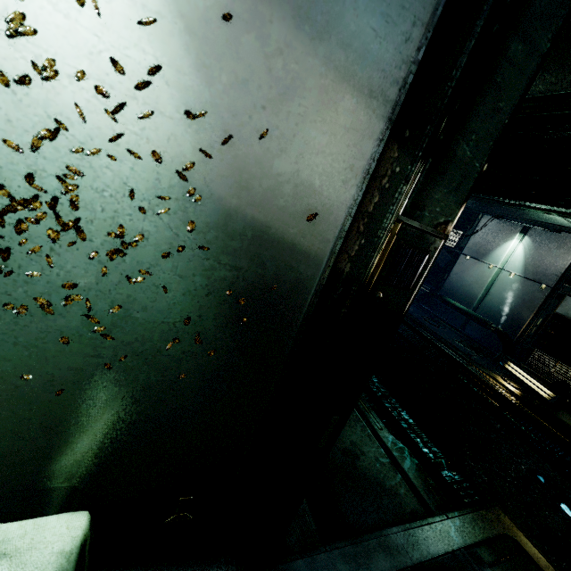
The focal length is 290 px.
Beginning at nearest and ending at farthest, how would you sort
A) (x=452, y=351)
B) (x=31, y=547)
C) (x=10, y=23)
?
(x=10, y=23), (x=31, y=547), (x=452, y=351)

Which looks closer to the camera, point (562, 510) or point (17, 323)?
point (17, 323)

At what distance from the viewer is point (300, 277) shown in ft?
3.37

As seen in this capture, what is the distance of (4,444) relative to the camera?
0.92m

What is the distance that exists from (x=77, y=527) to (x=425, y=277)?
146 centimetres

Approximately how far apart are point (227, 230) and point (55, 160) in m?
0.43

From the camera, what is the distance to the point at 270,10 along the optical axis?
68cm

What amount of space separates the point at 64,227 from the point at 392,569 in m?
3.37

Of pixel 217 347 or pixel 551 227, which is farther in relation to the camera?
pixel 551 227

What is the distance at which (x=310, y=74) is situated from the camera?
768 mm

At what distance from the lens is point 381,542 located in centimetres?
258

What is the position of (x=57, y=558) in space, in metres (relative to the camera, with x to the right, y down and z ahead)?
(-0.55, 0.65, 0.68)

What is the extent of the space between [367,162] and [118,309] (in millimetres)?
861

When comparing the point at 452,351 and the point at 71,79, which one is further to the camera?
the point at 452,351

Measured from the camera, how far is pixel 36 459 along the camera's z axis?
38.7 inches

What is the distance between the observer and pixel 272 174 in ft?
2.77

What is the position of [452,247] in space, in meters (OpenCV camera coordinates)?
(7.19, -1.63, 12.27)

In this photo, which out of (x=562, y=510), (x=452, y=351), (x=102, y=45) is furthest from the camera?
(x=452, y=351)

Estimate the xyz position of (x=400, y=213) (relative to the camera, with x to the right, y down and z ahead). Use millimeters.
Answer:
(425, -266, 1059)

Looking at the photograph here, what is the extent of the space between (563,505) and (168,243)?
7.69 meters

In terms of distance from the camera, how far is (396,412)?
15.2 feet

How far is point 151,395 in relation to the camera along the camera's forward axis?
103 centimetres

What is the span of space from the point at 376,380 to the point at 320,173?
516cm
